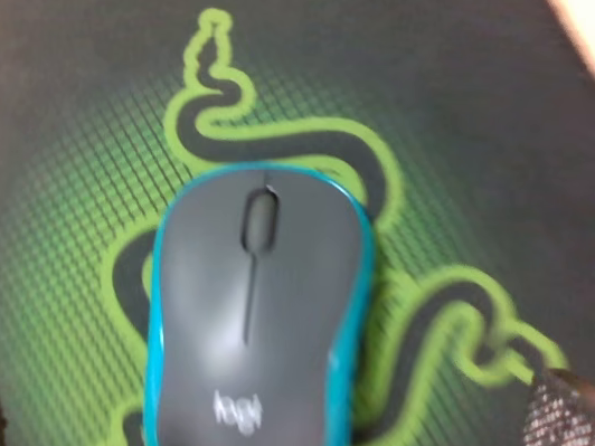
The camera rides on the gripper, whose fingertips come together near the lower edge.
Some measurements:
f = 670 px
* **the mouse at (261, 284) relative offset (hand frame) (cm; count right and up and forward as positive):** 0.2, 0.4, 5.2
